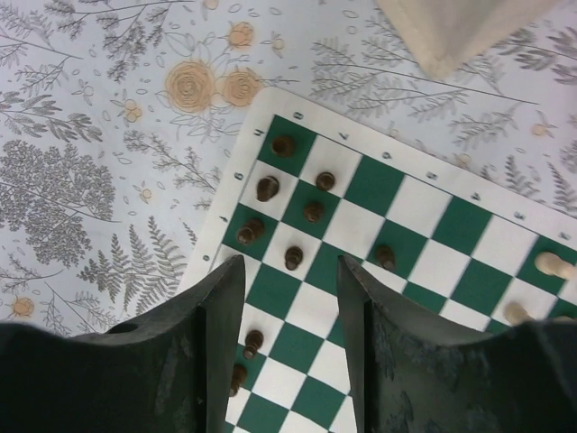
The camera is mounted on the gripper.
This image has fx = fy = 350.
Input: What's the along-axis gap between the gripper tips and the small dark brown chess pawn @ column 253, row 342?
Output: Roughly 2.8 cm
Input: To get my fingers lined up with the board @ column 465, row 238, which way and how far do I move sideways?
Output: 13.6 cm right
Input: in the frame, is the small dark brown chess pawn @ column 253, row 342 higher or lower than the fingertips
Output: Lower
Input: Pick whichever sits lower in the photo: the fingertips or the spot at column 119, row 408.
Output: The spot at column 119, row 408
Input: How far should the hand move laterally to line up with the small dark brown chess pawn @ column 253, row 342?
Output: 2.9 cm left
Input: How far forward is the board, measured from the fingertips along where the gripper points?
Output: Roughly 8.3 cm
